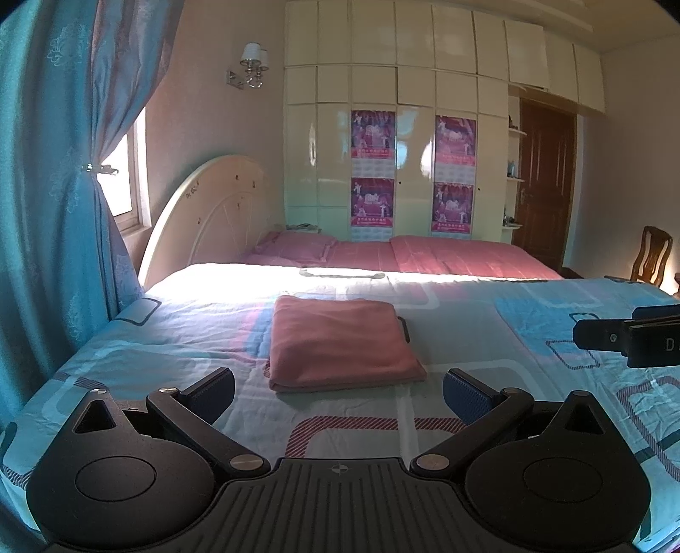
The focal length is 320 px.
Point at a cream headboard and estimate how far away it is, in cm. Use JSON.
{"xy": [213, 221], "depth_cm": 136.8}
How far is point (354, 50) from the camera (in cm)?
211.9
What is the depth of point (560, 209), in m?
2.99
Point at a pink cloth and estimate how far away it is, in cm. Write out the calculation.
Location: (340, 343)
Opposite edges: (270, 344), (408, 340)
Apparent span = √((408 - 270)² + (344 - 340)²) = 138 px
True span ≈ 22.7 cm
Distance = focal length × true span / apparent span = 320 × 22.7 / 138 = 52.6 cm
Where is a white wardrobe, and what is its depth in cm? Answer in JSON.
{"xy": [404, 128], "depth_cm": 242.1}
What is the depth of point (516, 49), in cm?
197.9
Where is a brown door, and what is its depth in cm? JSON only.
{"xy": [544, 183], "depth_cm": 288.0}
